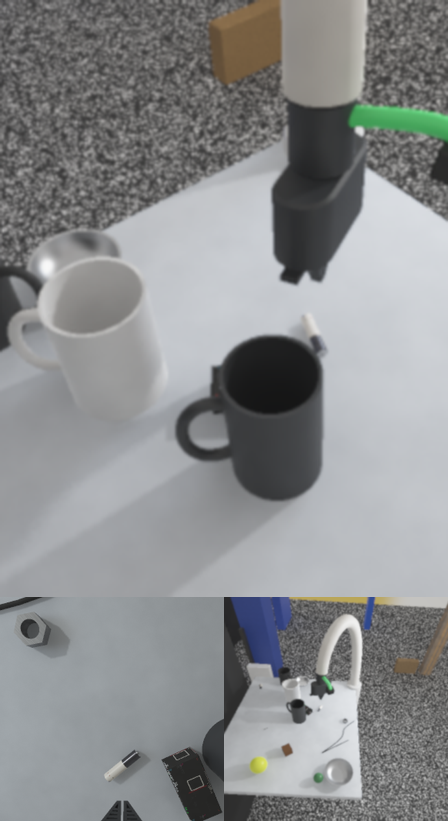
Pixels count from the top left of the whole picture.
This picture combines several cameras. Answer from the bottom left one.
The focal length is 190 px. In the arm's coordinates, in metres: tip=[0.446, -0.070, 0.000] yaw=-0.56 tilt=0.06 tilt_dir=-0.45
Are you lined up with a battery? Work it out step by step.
Battery: pixel (122, 766)
Going straight down, the gripper lands at: (119, 765)
Error right in the picture ≈ 0.002 m
Error up in the picture ≈ -0.001 m
Picture right, in the arm's axes = (cos(yaw), sin(yaw)) = (cos(-0.56), sin(-0.56)) = (0.847, -0.531)
Picture up, in the arm's axes = (-sin(yaw), cos(yaw)) = (0.531, 0.847)
Move = error right × picture right + error up × picture up = 0.002 × (0.847, -0.531) + (-0.001) × (0.531, 0.847) = (0.001, -0.002) m
Target = tip + move = (0.446, -0.070) + (0.001, -0.002) = (0.447, -0.072) m
Distance to move = √(0.001² + (-0.002)²) = 0.002 m
Lined up (within 0.02 m)? 0.002 < 0.02, so yes
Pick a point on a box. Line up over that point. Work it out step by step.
Box: pixel (192, 785)
Going straight down, the gripper lands at: (119, 765)
Error right in the picture ≈ 0.073 m
Error up in the picture ≈ -0.015 m
Picture right, in the arm's axes = (cos(yaw), sin(yaw)) = (cos(-0.56), sin(-0.56)) = (0.847, -0.531)
Picture up, in the arm's axes = (-sin(yaw), cos(yaw)) = (0.531, 0.847)
Move = error right × picture right + error up × picture up = 0.073 × (0.847, -0.531) + (-0.015) × (0.531, 0.847) = (0.054, -0.051) m
Target = tip + move = (0.446, -0.070) + (0.054, -0.051) = (0.500, -0.121) m
Distance to move = √(0.054² + (-0.051)²) = 0.074 m
Lined up before moving (within 0.02 m)? 0.074 ≥ 0.02, so no
